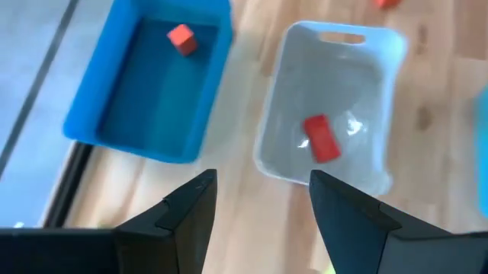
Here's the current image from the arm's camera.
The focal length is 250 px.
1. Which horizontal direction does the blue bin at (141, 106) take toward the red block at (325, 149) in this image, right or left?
Right
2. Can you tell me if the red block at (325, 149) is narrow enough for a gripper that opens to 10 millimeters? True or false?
False
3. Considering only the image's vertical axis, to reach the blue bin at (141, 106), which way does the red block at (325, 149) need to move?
Up
